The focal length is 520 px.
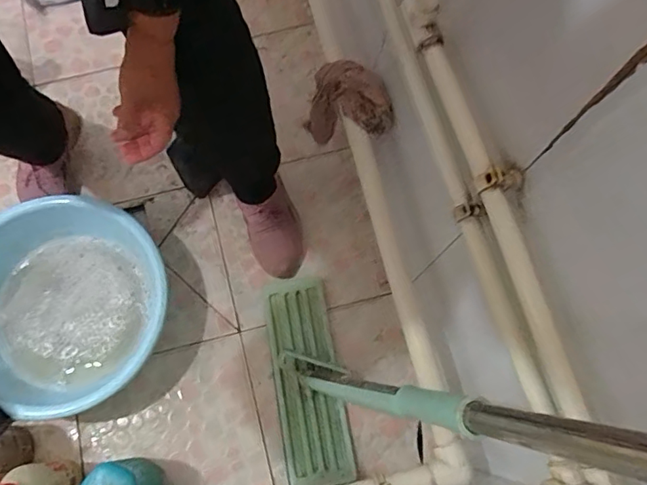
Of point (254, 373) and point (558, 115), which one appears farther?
point (254, 373)

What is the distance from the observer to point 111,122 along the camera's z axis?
1.00 meters

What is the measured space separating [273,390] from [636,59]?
71.8 cm

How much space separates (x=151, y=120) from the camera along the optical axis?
52.1 centimetres

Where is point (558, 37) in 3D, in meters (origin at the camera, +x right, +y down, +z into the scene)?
(0.168, -0.148, 0.387)

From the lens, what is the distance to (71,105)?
1.00 m

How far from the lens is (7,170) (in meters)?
0.98

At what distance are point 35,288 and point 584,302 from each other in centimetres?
86.0

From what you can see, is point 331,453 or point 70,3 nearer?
point 331,453

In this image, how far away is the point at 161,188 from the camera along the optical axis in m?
0.97

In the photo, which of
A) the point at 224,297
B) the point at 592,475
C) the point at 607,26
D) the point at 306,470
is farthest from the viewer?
the point at 224,297

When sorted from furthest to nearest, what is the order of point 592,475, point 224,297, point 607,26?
point 224,297, point 592,475, point 607,26

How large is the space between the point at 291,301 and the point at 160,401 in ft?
0.93

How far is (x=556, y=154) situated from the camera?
1.384ft

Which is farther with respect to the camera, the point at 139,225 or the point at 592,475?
the point at 139,225

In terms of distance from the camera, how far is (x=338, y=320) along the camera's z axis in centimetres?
98.4

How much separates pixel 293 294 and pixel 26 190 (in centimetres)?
51.6

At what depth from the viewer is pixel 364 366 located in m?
0.94

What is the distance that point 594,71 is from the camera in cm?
35.9

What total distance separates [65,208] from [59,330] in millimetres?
211

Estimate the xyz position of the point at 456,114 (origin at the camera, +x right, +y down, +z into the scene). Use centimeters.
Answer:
(12.2, -11.9, 49.1)

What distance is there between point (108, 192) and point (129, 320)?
0.26m

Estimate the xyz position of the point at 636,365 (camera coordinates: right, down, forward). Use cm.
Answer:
(22.3, 8.8, 38.5)
